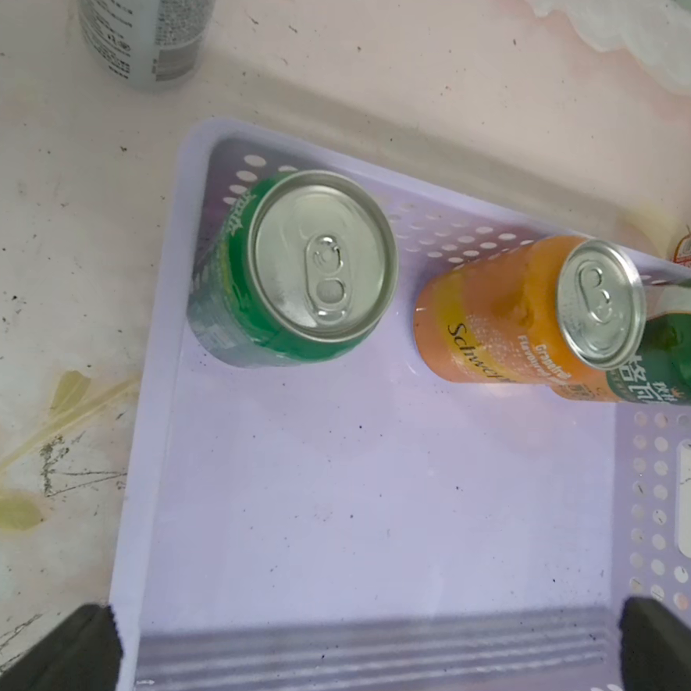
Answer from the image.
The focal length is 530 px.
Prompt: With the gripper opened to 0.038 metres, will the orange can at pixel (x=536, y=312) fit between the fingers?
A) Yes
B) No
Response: B

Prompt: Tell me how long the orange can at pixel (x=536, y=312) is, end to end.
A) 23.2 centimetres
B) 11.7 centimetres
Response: B

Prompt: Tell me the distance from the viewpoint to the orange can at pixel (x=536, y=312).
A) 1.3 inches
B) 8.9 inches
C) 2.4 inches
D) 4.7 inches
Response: B

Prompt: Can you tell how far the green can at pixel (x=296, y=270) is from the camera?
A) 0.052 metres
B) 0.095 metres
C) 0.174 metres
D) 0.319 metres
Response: C

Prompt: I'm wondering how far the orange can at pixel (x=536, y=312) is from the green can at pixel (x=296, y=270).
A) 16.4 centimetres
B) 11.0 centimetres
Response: B

